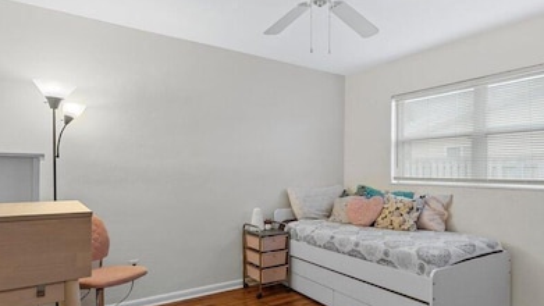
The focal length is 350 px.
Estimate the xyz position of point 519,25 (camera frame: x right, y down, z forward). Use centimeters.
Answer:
(196, -101, 255)

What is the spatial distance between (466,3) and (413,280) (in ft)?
6.42

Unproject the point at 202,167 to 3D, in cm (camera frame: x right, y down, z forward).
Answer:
(-62, 15, 355)

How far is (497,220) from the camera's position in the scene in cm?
261

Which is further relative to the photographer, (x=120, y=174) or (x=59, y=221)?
(x=120, y=174)

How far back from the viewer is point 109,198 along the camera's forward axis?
3169 millimetres

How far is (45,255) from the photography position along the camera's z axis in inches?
46.8

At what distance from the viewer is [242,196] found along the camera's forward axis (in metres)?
3.73

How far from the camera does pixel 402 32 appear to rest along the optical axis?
2.93 m

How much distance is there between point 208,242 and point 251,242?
402 millimetres

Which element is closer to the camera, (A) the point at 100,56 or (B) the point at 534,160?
(B) the point at 534,160

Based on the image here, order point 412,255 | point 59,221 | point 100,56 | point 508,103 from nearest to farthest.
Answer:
1. point 59,221
2. point 412,255
3. point 508,103
4. point 100,56

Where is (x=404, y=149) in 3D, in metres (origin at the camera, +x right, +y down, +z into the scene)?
(1.45, -0.04, 3.66)

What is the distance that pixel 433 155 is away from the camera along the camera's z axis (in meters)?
3.32

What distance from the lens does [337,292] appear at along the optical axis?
286cm

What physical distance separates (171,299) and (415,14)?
124 inches

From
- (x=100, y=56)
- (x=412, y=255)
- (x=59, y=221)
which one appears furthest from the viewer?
(x=100, y=56)

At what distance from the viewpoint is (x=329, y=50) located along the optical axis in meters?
3.46

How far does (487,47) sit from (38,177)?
330 centimetres

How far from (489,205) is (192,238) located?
267cm

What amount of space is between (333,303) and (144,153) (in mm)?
2080

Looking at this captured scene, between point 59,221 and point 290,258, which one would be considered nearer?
point 59,221

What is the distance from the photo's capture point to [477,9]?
2.41 meters
